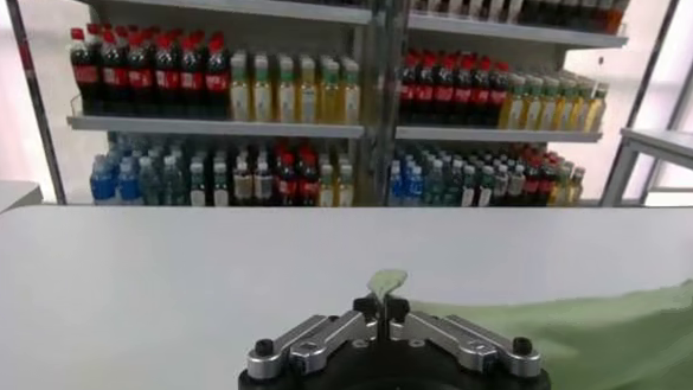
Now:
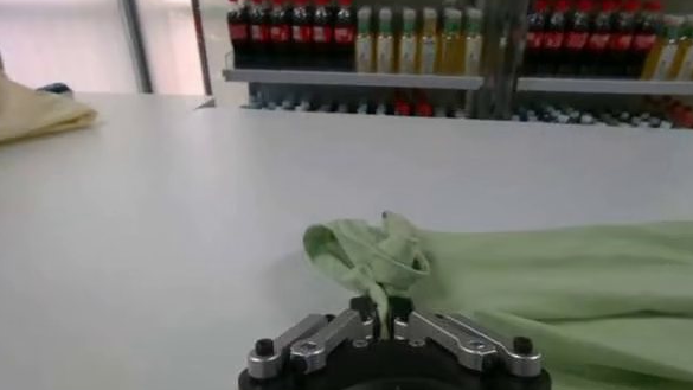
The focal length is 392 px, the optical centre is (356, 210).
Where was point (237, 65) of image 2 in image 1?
[87, 112]
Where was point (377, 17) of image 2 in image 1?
[252, 65]
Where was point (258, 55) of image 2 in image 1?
[114, 100]
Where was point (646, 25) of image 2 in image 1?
[498, 83]
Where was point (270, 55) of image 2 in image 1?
[129, 101]
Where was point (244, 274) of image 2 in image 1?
out of view
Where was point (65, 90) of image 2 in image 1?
out of view
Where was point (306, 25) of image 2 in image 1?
[172, 70]
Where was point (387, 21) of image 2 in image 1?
[264, 70]
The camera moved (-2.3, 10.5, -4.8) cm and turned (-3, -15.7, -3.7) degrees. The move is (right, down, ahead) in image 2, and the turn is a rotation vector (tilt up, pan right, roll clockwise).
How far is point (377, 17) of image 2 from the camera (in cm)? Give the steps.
In image 1: (252, 65)
Lens distortion: small
With the camera's turn undone = (252, 65) rotated by (3, 15.7, 3.7) degrees = (371, 43)
Disparity in y = 43 − 17 = 26 px
Pixels from centre = 43 − 210 = -167 px
Depth = (focal length × move down − pixels from centre × move ahead) ÷ disparity = (392 × 10.5 − (-167) × (-4.8)) ÷ 26 = (4116 − 801.6) ÷ 26 = 3314.4 ÷ 26 = 127.5 cm
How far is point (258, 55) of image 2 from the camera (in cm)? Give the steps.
In image 1: (114, 100)
Lens distortion: small
With the camera's turn undone = (114, 100) rotated by (3, 15.7, 3.7) degrees = (248, 81)
Disparity in y = 81 − 55 = 26 px
Pixels from centre = 81 − 210 = -129 px
Depth = (focal length × move down − pixels from centre × move ahead) ÷ disparity = (392 × 10.5 − (-129) × (-4.8)) ÷ 26 = (4116 − 619.2) ÷ 26 = 3496.8 ÷ 26 = 134.5 cm
